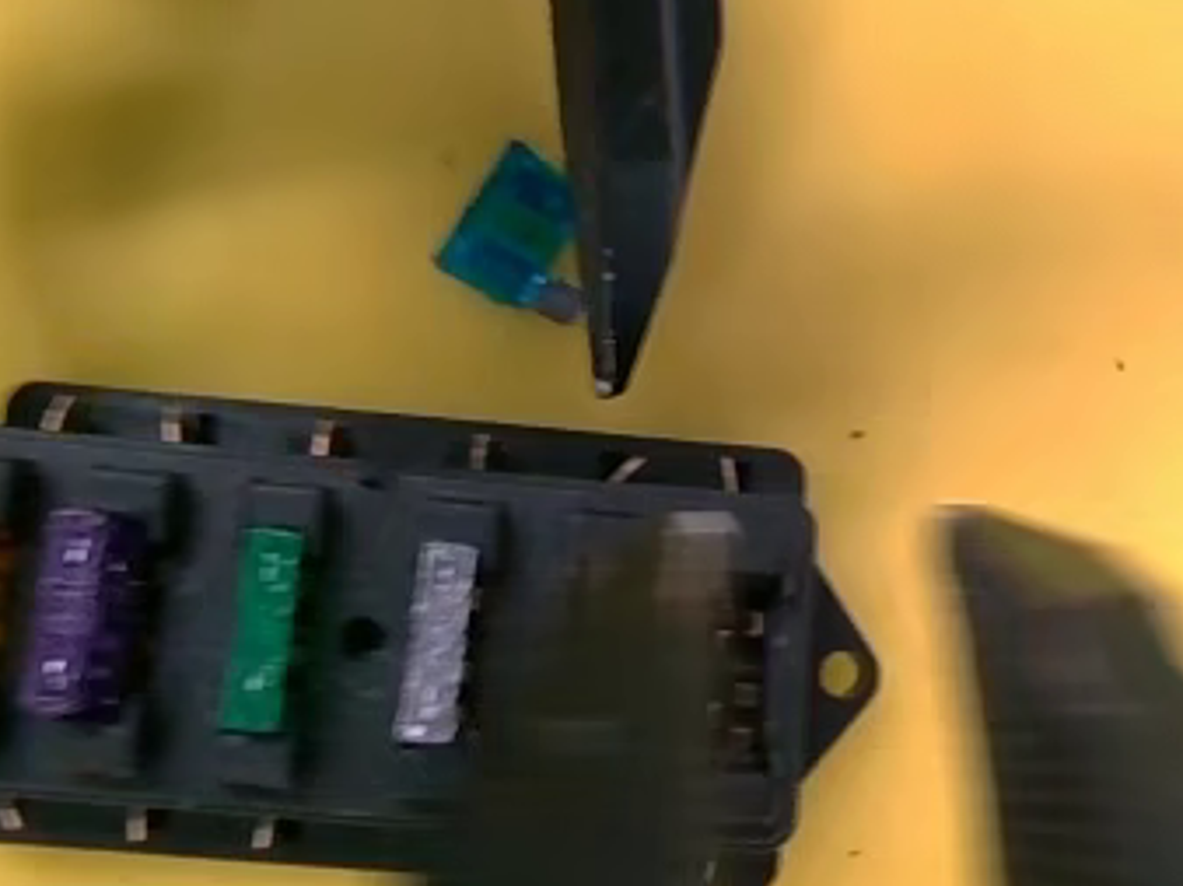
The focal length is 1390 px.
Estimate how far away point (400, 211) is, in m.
0.177
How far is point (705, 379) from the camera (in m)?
0.179
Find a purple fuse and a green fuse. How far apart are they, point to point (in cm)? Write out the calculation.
Purple fuse: at (89, 548), depth: about 13.9 cm
Green fuse: at (274, 548), depth: about 14.2 cm
Offset across the image: about 1.8 cm
Depth offset = 14.2 - 13.9 = 0.3 cm
Distance = sqrt(offset across the image^2 + depth offset^2) = sqrt(1.8^2 + 0.3^2) = 1.8 cm
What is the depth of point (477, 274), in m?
0.172
